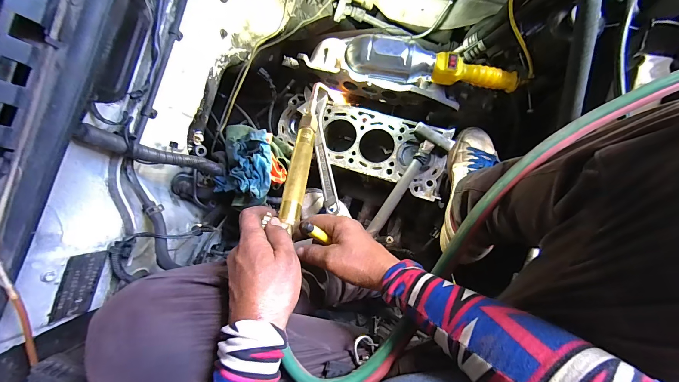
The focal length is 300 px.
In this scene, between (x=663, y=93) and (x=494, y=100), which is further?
(x=494, y=100)

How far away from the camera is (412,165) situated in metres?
0.602

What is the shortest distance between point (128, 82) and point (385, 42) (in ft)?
1.380

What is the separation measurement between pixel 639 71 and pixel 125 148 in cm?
73.7

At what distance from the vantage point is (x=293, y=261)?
0.959 ft

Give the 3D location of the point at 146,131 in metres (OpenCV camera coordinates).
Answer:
(-0.331, -0.102, 0.506)

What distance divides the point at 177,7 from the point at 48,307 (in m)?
0.464

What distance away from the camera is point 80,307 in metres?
0.406

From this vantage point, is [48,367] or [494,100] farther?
[494,100]

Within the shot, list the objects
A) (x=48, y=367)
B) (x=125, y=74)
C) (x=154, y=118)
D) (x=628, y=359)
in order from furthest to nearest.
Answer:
(x=154, y=118)
(x=125, y=74)
(x=48, y=367)
(x=628, y=359)

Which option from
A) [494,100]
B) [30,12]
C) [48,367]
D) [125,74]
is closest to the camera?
[30,12]

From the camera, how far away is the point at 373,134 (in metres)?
0.719

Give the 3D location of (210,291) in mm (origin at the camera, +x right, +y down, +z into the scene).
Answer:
(-138, 107, 317)

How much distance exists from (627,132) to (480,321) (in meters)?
0.183

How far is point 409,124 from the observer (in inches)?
24.99

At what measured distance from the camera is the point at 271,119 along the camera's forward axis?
712 mm

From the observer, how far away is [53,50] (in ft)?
0.940

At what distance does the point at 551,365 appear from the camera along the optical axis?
210mm

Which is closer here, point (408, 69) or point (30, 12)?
point (30, 12)

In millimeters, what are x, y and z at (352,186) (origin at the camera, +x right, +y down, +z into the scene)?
(30, -11, 699)

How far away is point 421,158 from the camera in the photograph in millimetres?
599

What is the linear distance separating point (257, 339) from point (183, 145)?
1.558ft

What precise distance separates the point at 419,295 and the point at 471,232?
5.51 inches
